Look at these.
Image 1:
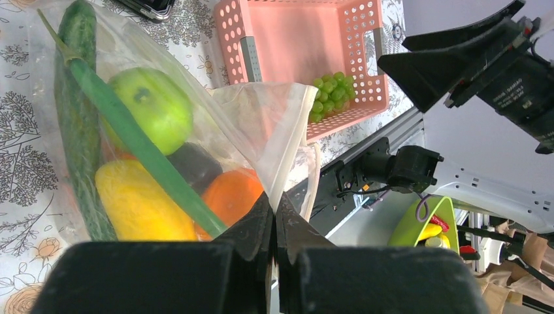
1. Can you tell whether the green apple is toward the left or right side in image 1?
Left.
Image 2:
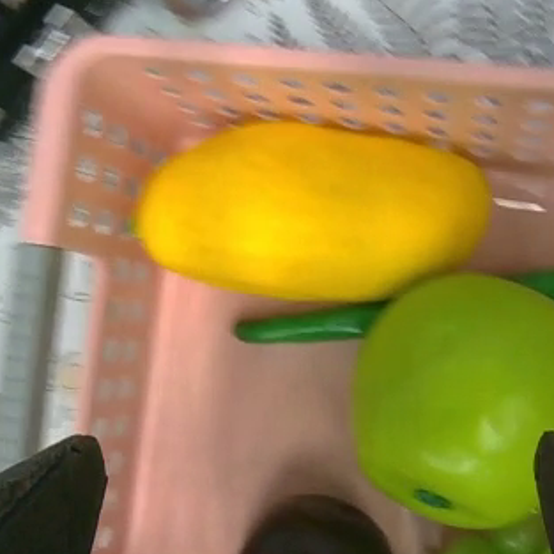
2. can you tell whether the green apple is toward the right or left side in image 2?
Right.
